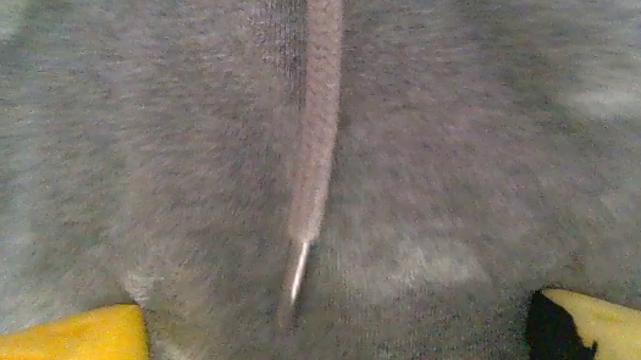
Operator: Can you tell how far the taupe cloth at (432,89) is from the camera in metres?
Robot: The depth is 0.09 metres.
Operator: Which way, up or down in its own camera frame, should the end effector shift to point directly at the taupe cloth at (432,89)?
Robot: Head up to aim at the taupe cloth at (432,89).
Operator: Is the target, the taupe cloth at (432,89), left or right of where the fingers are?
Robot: The taupe cloth at (432,89)? right.
